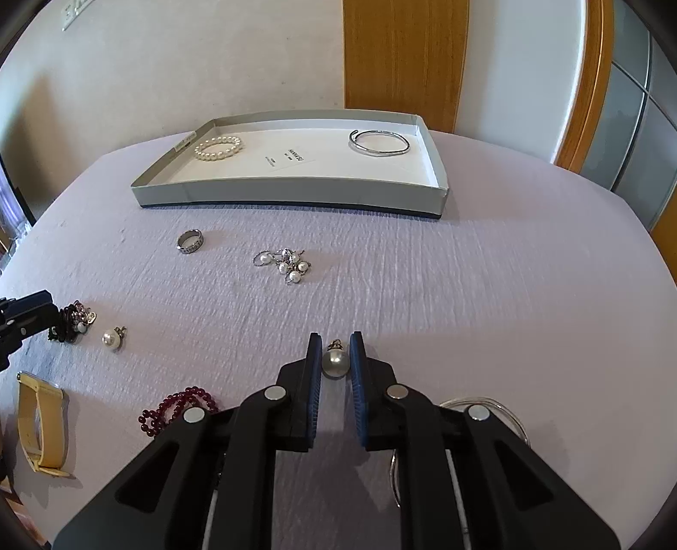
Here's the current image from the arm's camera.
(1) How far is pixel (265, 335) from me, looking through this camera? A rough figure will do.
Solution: 13 cm
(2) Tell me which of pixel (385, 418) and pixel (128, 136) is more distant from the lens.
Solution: pixel (128, 136)
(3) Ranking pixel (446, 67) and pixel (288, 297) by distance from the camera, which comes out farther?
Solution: pixel (446, 67)
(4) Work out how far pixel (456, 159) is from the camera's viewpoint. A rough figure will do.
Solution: 26 cm
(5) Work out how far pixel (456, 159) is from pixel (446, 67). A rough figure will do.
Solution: 14 cm
